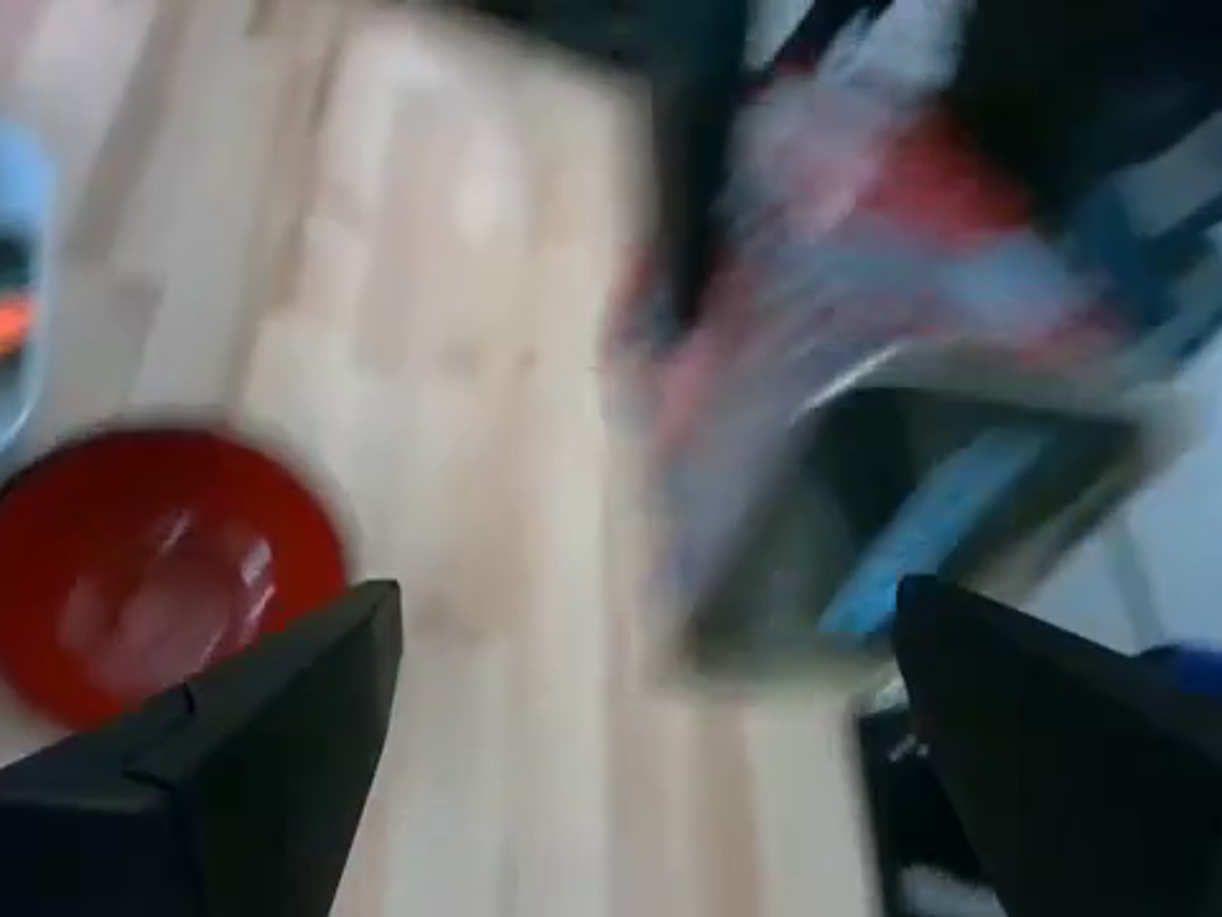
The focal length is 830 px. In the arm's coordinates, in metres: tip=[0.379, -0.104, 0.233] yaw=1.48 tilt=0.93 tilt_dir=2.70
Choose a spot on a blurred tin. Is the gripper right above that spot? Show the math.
Blurred tin: pixel (874, 383)
Spot straight below the gripper: (339, 808)
Offset right in the picture ≈ 0.007 m
Offset up in the picture ≈ 0.015 m
Picture right, in the arm's axes = (cos(yaw), sin(yaw)) = (cos(1.48), sin(1.48)) = (0.091, 0.996)
Picture up, in the arm's axes = (-sin(yaw), cos(yaw)) = (-0.996, 0.091)
Move = offset right × picture right + offset up × picture up = 0.007 × (0.091, 0.996) + 0.015 × (-0.996, 0.091) = (-0.014, 0.008) m
Target = tip + move = (0.379, -0.104) + (-0.014, 0.008) = (0.365, -0.096) m
Distance to move = √((-0.014)² + 0.008²) = 0.016 m
Lined up (within 0.02 m)? 0.016 < 0.02, so yes
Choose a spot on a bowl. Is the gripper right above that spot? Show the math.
Bowl: pixel (151, 574)
Spot straight below the gripper: (339, 808)
Offset right in the picture ≈ -0.080 m
Offset up in the picture ≈ 0.069 m
Picture right, in the arm's axes = (cos(yaw), sin(yaw)) = (cos(1.48), sin(1.48)) = (0.091, 0.996)
Picture up, in the arm's axes = (-sin(yaw), cos(yaw)) = (-0.996, 0.091)
Move = offset right × picture right + offset up × picture up = -0.080 × (0.091, 0.996) + 0.069 × (-0.996, 0.091) = (-0.076, -0.073) m
Target = tip + move = (0.379, -0.104) + (-0.076, -0.073) = (0.303, -0.177) m
Distance to move = √((-0.076)² + (-0.073)²) = 0.105 m
Lined up (within 0.02 m)? 0.105 ≥ 0.02, so no
